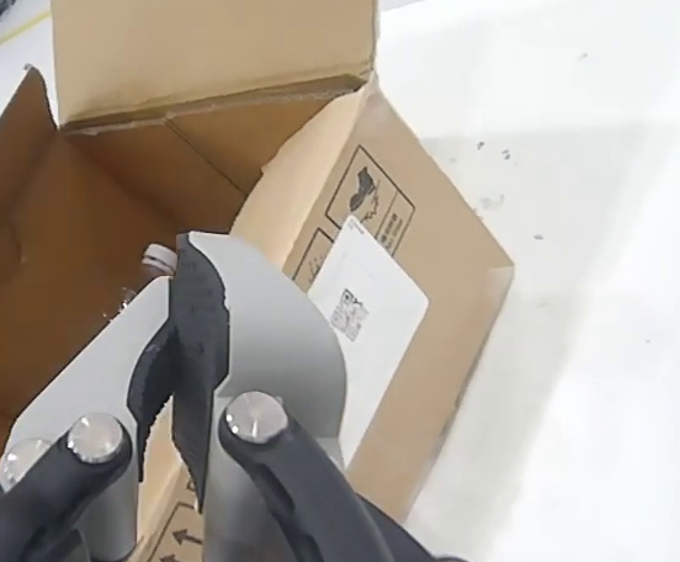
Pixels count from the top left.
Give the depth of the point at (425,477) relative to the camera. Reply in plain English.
From the viewpoint of this photo, the point at (425,477) is 12.6 inches away.
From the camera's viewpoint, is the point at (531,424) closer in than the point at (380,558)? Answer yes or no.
No.
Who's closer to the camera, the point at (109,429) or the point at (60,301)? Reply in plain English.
Measured from the camera, the closer of the point at (109,429) and the point at (60,301) is the point at (109,429).
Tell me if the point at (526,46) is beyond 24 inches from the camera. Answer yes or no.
No.
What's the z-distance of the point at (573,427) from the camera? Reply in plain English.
The point at (573,427) has a depth from the camera of 11.9 inches.
